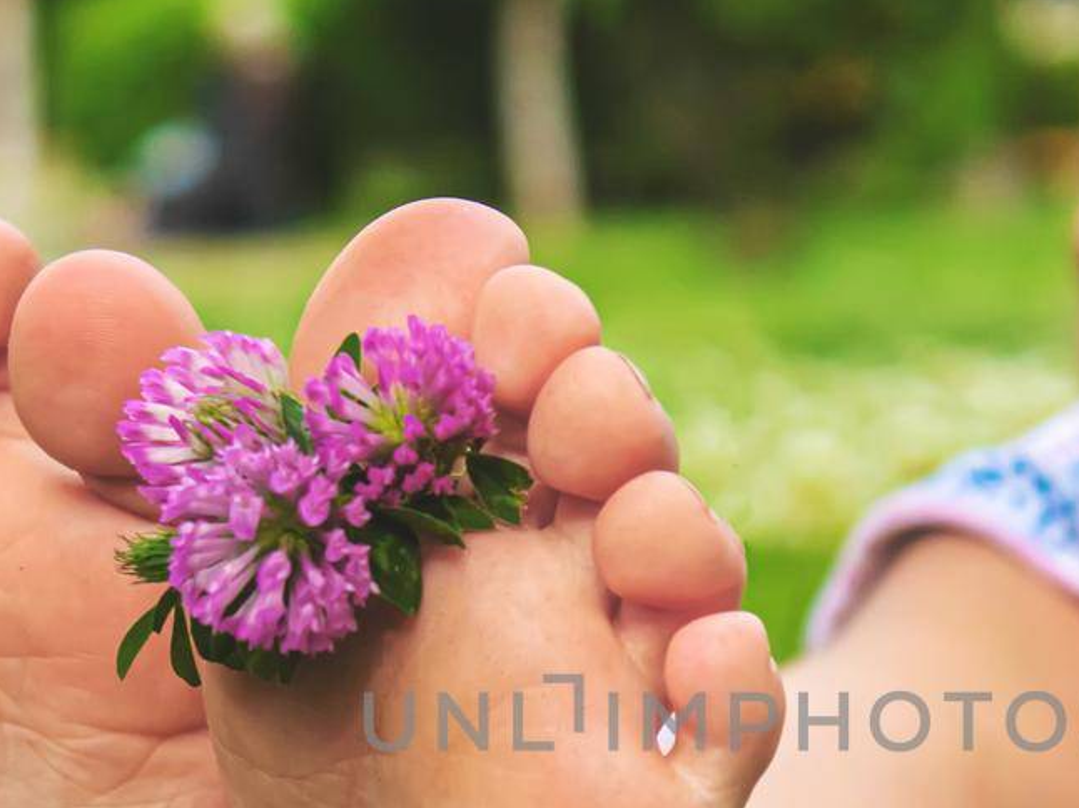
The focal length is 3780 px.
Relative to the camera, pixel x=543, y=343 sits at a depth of 19.9 inches.
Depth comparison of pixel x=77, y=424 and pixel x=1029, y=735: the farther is pixel x=1029, y=735.
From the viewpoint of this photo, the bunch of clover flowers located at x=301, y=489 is 19.5 inches away.
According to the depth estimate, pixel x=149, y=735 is 21.5 inches from the camera.
